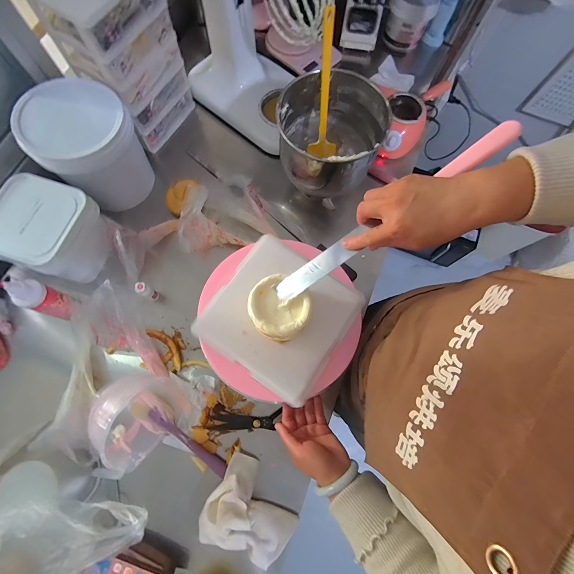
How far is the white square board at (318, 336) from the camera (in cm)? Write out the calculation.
Edge pixels: (354, 288), (263, 399)
Actual span ≈ 25.1 cm
Span in the image = √((354 - 263)² + (399 - 288)²) = 144 px
Focal length ≈ 290 px
Distance = focal length × actual span / span in the image = 290 × 25.1 / 144 = 50.5 cm
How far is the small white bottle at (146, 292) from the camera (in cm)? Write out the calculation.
Edge pixels: (135, 283), (158, 300)
Actual span ≈ 6.3 cm
Span in the image = √((158 - 135)² + (300 - 283)²) = 29 px
Distance = focal length × actual span / span in the image = 290 × 6.3 / 29 = 63.0 cm
